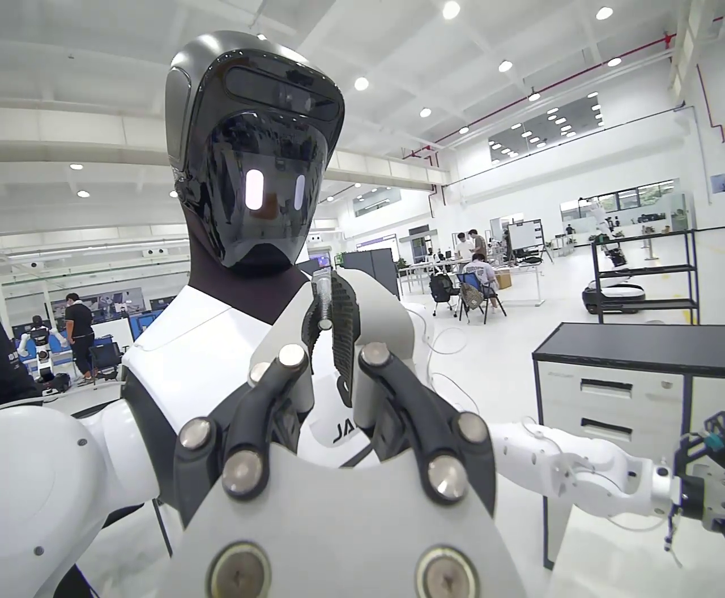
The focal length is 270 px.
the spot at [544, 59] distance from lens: 14 feet.
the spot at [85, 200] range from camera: 17 feet.
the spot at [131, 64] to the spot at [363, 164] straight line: 14 feet.
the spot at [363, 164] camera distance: 21 feet.
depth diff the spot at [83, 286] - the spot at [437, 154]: -7 feet.
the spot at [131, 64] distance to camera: 11 feet.
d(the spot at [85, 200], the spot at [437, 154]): 26 feet.
